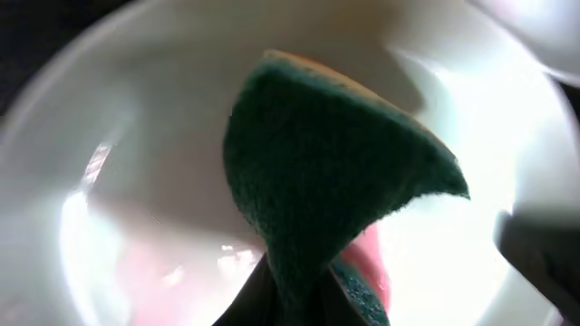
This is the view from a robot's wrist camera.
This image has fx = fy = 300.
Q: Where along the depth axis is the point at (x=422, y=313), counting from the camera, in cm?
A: ~12 centimetres
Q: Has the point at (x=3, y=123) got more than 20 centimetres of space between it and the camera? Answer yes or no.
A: No
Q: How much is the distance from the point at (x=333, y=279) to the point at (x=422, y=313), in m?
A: ~0.08 metres
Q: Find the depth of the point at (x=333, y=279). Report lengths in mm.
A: ~73 millimetres
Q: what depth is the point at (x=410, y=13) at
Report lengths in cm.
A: ~9 centimetres
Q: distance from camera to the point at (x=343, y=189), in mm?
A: ~71 millimetres
